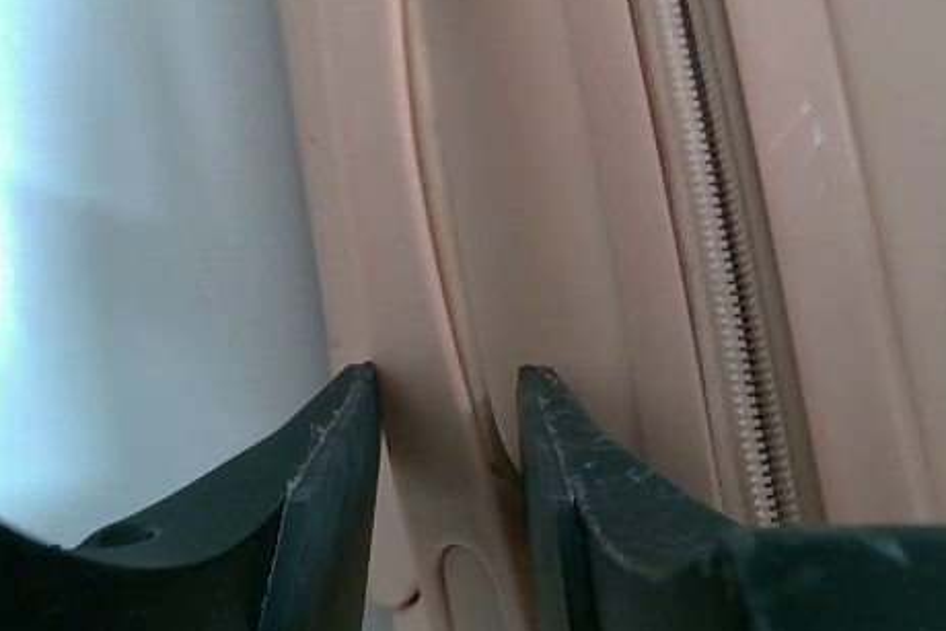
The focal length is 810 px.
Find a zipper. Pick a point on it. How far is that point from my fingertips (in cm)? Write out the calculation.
Where the fingertips would meet: at (449, 381), depth ≈ 14.9 cm
Zipper: at (702, 128), depth ≈ 14.0 cm
Ahead = object depth − fingertip depth = 14.0 − 14.9 = -0.9 cm
Right of the fingertips ≈ 4.4 cm
Down from the fingertips ≈ -4.5 cm
Distance = √(ahead² + right² + down²) = √((-0.9)² + 4.4² + (-4.5)²) = 6.4 cm
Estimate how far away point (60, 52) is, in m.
0.16
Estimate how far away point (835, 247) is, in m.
0.14
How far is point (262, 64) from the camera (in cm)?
20.5
